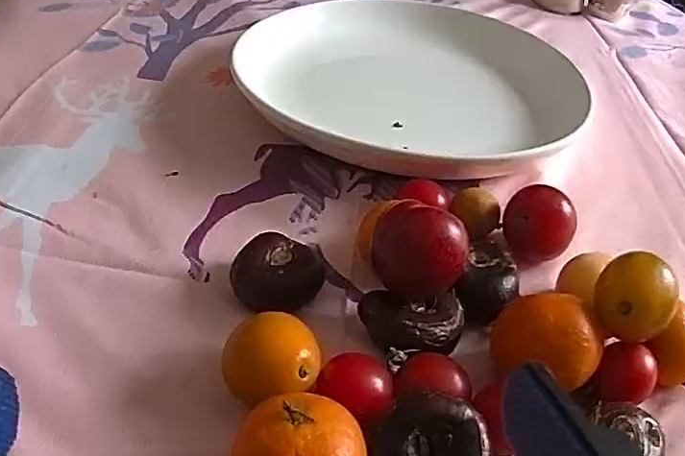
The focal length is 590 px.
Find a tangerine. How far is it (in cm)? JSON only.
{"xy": [270, 354], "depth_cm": 20.6}
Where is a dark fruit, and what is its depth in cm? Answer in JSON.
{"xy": [430, 454], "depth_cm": 17.7}
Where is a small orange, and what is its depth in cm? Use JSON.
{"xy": [297, 454], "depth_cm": 16.9}
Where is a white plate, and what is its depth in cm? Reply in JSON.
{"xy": [393, 85], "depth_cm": 42.5}
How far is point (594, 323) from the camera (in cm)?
19.9
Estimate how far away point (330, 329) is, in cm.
25.5
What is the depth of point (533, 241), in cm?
26.9
